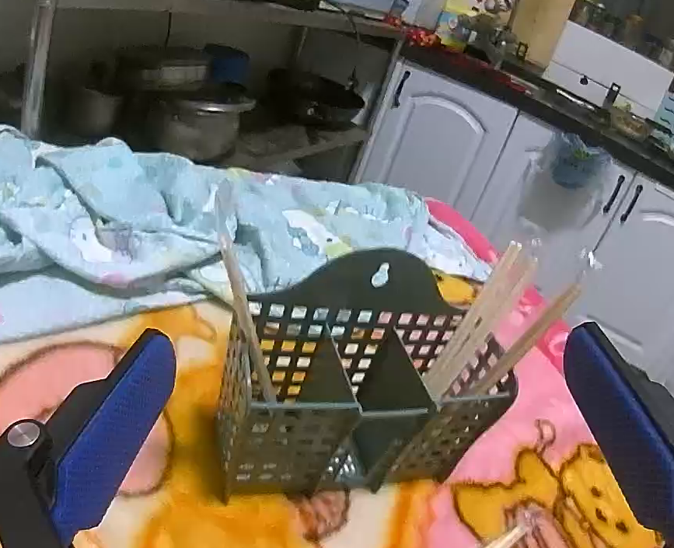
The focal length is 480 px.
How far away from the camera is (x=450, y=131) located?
142.3cm

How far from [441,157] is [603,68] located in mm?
827

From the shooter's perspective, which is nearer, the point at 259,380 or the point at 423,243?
the point at 259,380

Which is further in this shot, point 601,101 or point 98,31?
point 601,101

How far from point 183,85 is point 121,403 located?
0.927 m

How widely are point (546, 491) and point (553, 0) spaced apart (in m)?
1.827

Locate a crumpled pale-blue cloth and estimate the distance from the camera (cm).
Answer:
(51,223), 37.7 cm

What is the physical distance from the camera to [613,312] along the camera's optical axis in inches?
54.23

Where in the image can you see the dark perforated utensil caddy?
(354,396)

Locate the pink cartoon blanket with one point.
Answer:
[518, 387]

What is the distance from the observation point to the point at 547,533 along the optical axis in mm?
320

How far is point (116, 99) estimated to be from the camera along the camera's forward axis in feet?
2.783

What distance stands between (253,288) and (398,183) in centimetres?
121.9

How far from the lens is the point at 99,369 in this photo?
0.328m

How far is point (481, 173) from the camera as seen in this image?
142.6cm

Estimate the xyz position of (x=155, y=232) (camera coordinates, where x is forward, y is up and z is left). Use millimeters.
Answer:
(414, 34, 165)

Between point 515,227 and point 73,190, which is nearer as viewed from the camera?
point 73,190

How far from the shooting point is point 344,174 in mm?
1615

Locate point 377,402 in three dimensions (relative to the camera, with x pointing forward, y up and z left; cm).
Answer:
(32.7, -9.0, -2.7)

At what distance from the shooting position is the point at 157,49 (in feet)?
3.051
